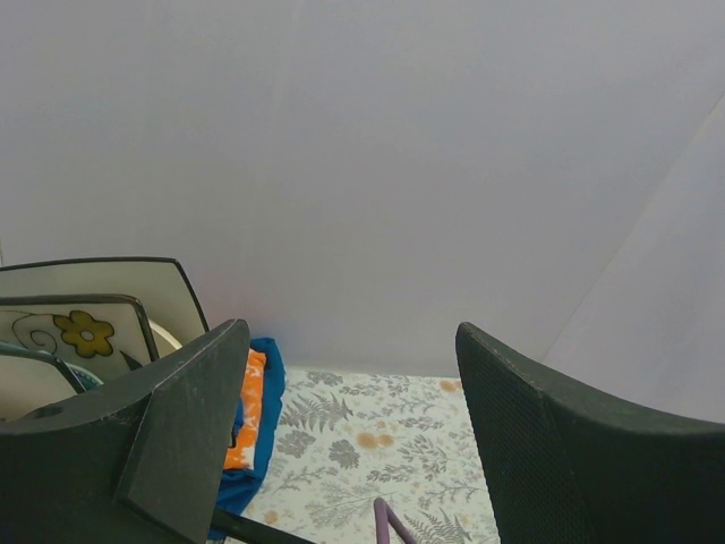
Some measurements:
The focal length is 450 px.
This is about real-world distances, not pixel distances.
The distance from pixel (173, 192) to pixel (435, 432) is 68.0 centimetres.
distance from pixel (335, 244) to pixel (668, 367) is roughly 70.3 centimetres
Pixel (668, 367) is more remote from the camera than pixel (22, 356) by 61.9 centimetres.
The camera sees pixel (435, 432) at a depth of 91.6 centimetres.
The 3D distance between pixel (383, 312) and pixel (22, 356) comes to 74.3 centimetres.
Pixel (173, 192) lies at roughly 72.0 centimetres from the camera.
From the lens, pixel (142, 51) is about 60.5 centimetres away.
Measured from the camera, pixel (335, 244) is 83.7 centimetres away.
